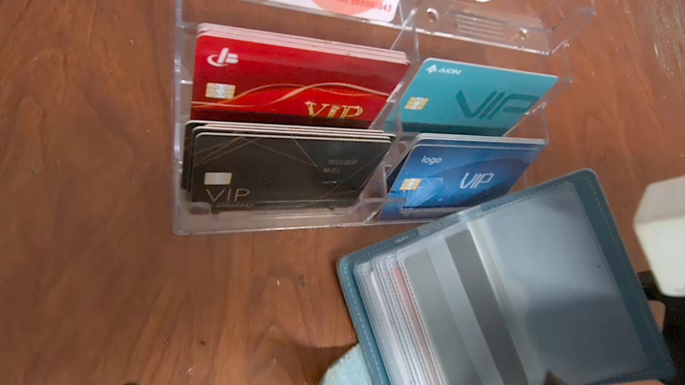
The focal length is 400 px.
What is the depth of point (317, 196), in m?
0.21
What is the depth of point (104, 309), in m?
0.17
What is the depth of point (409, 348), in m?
0.19
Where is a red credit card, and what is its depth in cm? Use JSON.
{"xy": [271, 82], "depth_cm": 16.4}
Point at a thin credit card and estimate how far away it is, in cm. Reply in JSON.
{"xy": [461, 97], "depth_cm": 20.7}
